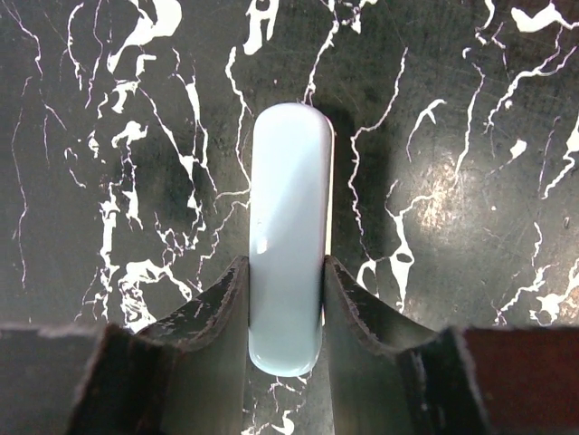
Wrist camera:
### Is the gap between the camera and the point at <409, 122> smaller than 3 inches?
Nope

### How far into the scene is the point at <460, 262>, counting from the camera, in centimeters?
16.1 centimeters

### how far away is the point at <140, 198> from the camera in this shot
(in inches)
7.6 inches

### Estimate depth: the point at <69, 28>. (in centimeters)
17.7 centimeters

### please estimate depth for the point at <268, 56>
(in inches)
6.2 inches

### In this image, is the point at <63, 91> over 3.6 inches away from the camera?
Yep

